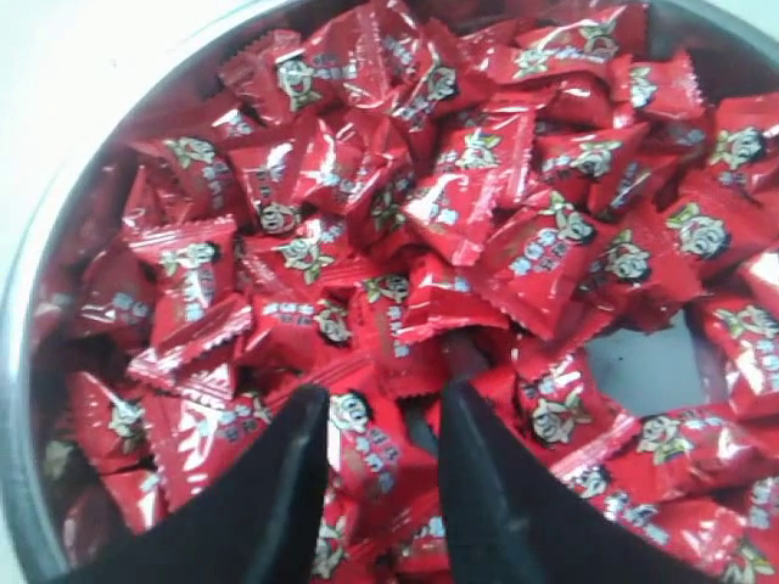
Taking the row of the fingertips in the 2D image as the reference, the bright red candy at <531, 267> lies above it.
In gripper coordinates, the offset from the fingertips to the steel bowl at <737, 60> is 102mm right, 67mm up and 82mm forward.
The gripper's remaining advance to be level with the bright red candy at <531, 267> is 45mm.
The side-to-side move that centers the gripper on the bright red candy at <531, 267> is 39mm right.
